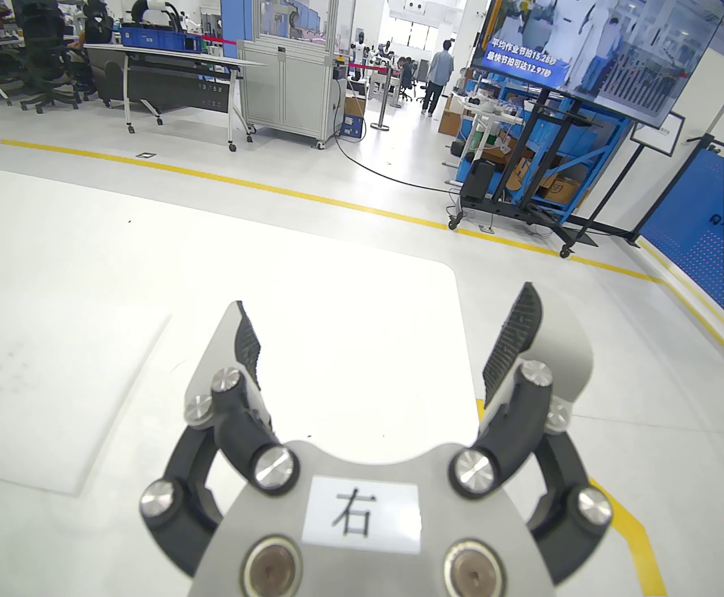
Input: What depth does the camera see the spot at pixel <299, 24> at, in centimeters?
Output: Looks like 232.6 centimeters.
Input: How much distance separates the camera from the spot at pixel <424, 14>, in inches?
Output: About 192.9 inches from the camera.
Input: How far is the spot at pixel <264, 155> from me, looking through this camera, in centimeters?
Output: I'd estimate 247.4 centimeters.
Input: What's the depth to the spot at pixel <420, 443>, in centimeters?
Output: Around 27.1 centimeters.
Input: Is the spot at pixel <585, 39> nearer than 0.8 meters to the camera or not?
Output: no
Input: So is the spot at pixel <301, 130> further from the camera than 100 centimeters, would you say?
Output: yes
